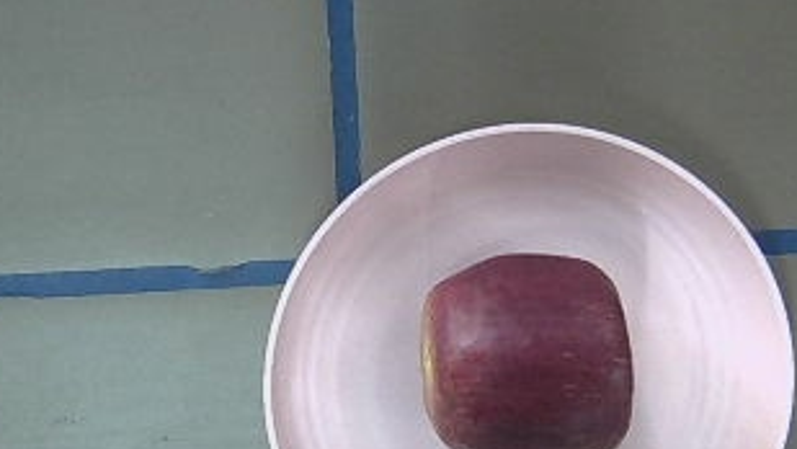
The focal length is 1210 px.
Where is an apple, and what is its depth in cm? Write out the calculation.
Pixel: (524, 347)
Edges: (421, 361), (630, 361)
Apparent span = 630 - 421 = 209 px
Physical span ~ 6.9 cm
Depth = focal length * physical span / apparent span = 1210 * 6.9 / 209 = 39.9 cm
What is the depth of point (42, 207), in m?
0.467
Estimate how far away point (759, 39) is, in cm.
45.5
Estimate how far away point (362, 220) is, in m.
0.447
